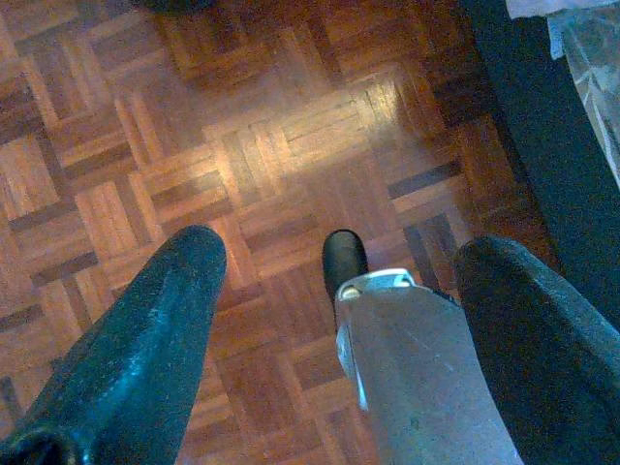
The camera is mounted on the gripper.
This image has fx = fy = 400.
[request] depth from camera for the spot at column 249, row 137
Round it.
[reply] 64 cm.
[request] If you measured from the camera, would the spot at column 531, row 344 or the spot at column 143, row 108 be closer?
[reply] I'd say the spot at column 531, row 344.
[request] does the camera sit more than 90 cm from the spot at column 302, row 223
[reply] Nope.
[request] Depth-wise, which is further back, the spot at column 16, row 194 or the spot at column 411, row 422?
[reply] The spot at column 16, row 194 is the more distant one.
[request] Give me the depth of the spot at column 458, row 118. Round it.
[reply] 63 cm, roughly.
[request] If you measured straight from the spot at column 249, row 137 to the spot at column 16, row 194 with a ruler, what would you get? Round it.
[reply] Best guess: 41 cm.
